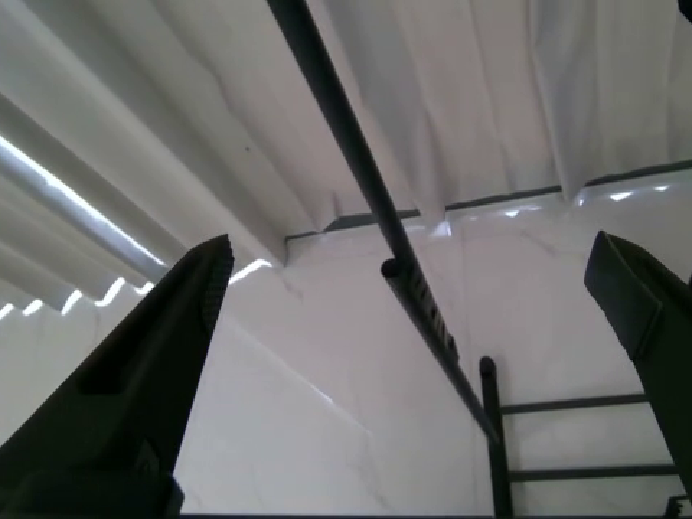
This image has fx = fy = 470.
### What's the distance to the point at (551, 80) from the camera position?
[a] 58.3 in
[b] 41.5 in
b

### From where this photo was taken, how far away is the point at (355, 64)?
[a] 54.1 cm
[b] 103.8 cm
b

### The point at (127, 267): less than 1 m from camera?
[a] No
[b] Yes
a

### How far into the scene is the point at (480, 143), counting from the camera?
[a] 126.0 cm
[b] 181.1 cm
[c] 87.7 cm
a

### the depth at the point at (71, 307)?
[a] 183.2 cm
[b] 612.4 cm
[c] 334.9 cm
a

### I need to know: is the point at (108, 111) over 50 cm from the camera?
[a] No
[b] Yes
b

